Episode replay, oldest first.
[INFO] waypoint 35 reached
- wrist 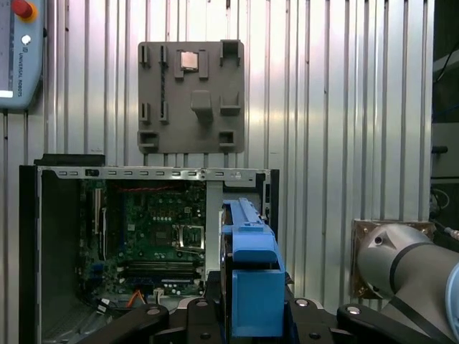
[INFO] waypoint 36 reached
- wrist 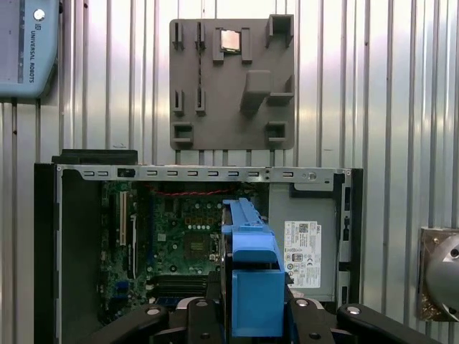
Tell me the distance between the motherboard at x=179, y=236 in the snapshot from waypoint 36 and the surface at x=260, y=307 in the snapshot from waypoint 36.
~0.370 metres
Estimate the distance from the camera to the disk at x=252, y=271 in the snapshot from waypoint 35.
~0.114 metres
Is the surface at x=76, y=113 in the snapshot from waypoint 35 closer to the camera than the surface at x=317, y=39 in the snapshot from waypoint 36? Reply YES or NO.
NO
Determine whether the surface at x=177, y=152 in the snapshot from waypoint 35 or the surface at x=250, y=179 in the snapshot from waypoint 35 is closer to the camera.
the surface at x=250, y=179 in the snapshot from waypoint 35
